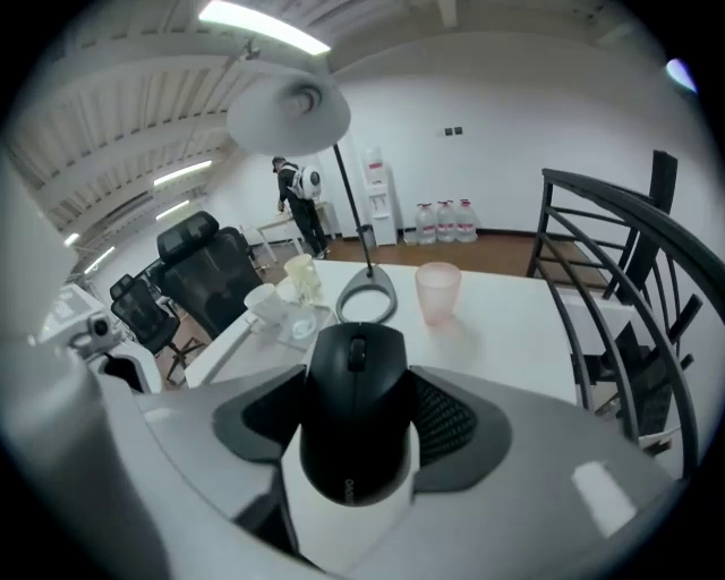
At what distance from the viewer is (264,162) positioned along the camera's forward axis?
266.3 centimetres

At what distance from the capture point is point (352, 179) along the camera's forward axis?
7.680ft

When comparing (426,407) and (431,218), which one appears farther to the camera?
(431,218)

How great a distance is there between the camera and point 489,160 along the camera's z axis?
151.5 cm

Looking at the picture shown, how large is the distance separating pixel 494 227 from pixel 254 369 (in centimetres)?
277.2

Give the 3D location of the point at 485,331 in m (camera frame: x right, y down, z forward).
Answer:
(0.221, 0.084, 0.261)

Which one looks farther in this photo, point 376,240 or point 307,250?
point 307,250

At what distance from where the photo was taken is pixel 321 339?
110 millimetres

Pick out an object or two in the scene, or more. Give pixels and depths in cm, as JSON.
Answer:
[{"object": "black computer mouse", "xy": [354, 409], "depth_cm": 8.3}]

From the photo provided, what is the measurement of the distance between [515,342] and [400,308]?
0.231 m

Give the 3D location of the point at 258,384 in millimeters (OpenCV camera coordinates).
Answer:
(-51, 50, 71)

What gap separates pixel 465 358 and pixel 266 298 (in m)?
0.392

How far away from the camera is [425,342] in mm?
284

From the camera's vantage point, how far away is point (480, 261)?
1.643 meters

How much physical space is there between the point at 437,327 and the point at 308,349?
24.9 cm

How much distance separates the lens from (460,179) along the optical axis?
1805 mm

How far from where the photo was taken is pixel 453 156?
5.523 feet

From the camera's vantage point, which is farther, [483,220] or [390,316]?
[483,220]
